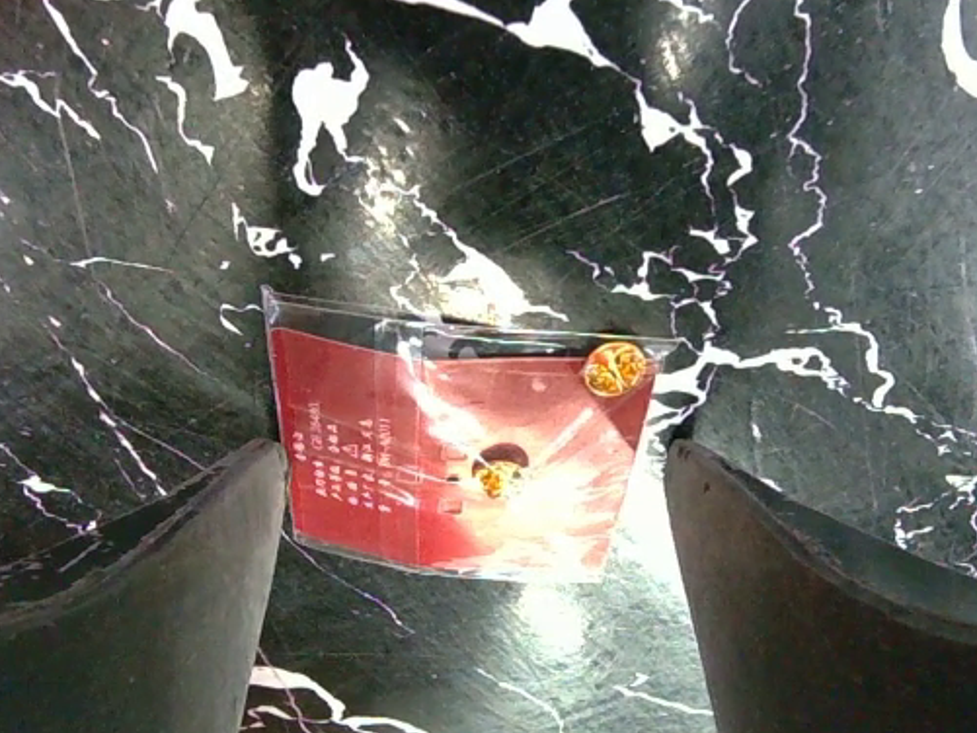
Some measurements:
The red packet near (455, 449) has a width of 2.7 inches.
